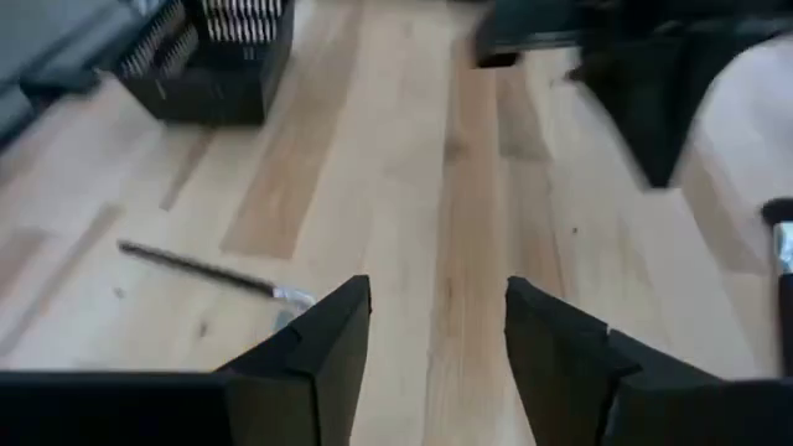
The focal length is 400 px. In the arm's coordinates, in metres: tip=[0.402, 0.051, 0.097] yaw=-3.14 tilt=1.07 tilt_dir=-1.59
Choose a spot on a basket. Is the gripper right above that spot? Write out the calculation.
Basket: at (205, 55)
Spot straight below the gripper: (412, 412)
Offset right in the picture ≈ -0.193 m
Offset up in the picture ≈ 0.318 m
Picture right, in the arm's axes = (cos(yaw), sin(yaw)) = (cos(-3.14), sin(-3.14)) = (-1.000, -0.002)
Picture up, in the arm's axes = (-sin(yaw), cos(yaw)) = (0.002, -1.000)
Move = offset right · picture right + offset up · picture up = -0.193 · (-1.000, -0.002) + 0.318 · (0.002, -1.000) = (0.194, -0.318) m
New position = tip + move = (0.402, 0.051) + (0.194, -0.318) = (0.596, -0.267) m
Distance to move = √(0.194² + (-0.318)²) = 0.373 m
Lined up (within 0.02 m)? 0.373 ≥ 0.02, so no
